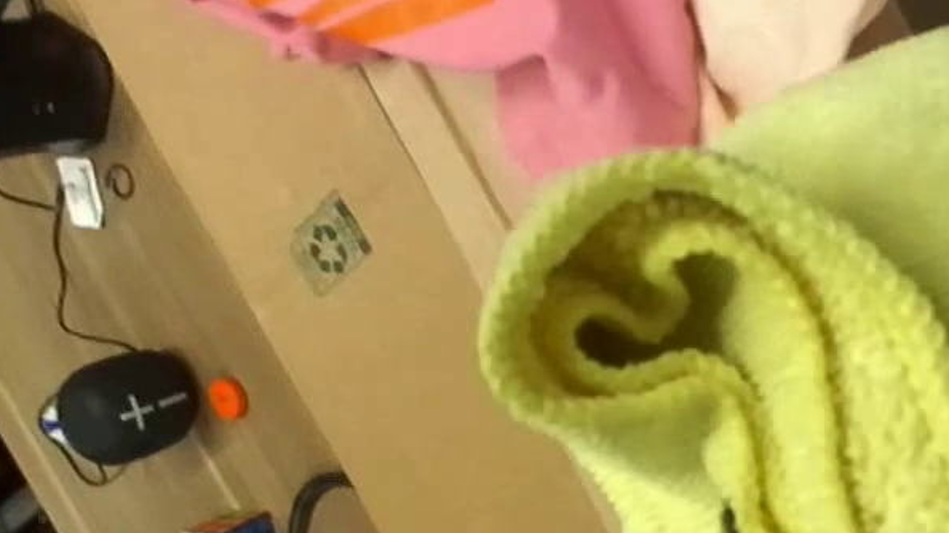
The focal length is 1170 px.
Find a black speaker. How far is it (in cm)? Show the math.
Pixel: (127, 407)
Opposite edges: (51, 438), (196, 378)
Span in pixels = √((196 − 51)² + (438 − 378)²) = 157 px
True span ≈ 13.5 cm
Distance = focal length × true span ÷ span in pixels = 1170 × 13.5 ÷ 157 = 100.6 cm
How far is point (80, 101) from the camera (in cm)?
101.1
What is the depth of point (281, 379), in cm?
102.7
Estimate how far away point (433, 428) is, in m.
0.55
